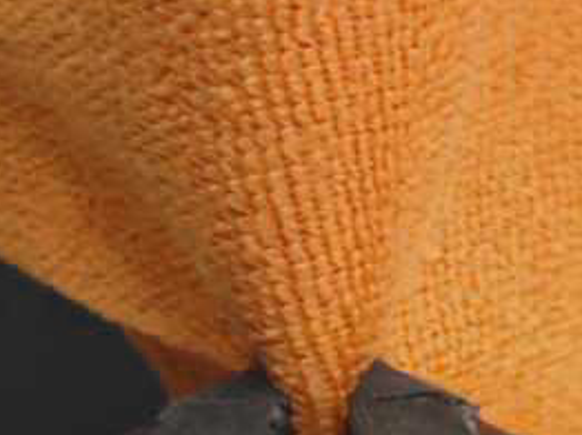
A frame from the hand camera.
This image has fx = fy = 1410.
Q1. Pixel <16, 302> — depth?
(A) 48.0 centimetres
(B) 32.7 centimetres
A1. (B) 32.7 centimetres

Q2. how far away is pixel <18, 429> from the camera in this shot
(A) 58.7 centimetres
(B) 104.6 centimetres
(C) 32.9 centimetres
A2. (C) 32.9 centimetres

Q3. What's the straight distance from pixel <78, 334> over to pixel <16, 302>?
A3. 1.6 centimetres

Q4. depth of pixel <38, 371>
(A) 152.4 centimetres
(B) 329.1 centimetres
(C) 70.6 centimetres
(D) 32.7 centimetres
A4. (D) 32.7 centimetres

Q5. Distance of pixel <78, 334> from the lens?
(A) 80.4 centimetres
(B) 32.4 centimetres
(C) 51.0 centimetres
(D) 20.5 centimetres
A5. (B) 32.4 centimetres

